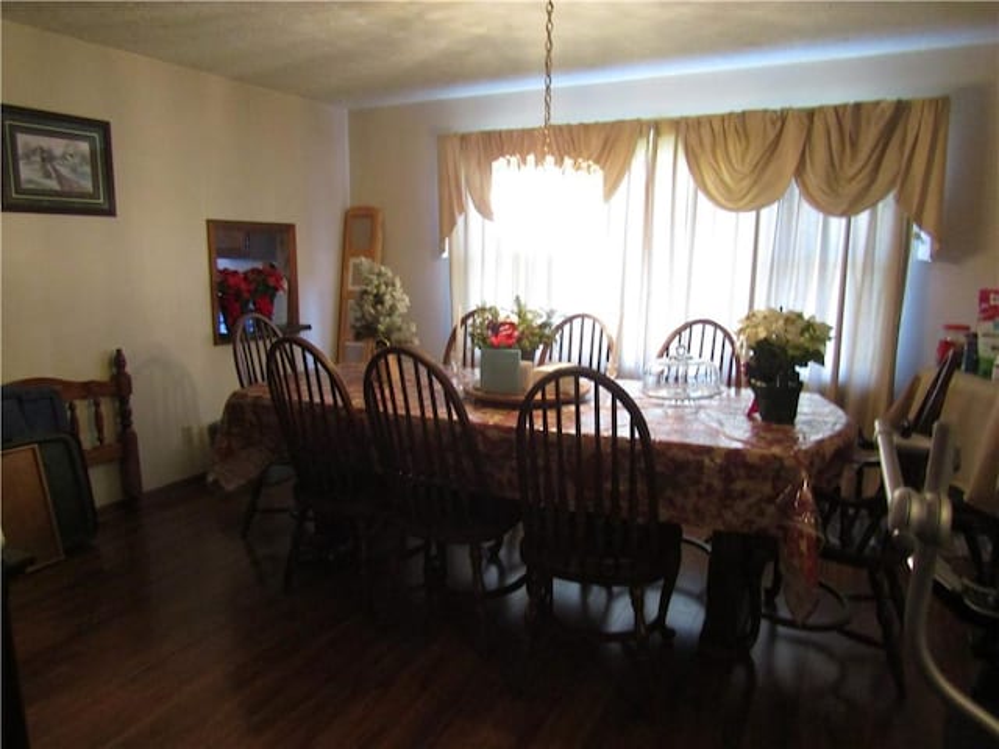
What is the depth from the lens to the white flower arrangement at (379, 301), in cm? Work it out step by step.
Opposite edges: (376, 262), (376, 343)
True size across the line of sight ≈ 34.3 cm
Apparent size = 343 − 262 = 81 px
Focal length ≈ 660 px
Distance = focal length × true size / apparent size = 660 × 34.3 / 81 = 279.5 cm
